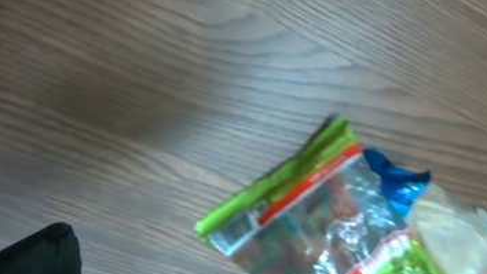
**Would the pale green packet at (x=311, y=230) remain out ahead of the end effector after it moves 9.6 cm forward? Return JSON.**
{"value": true}

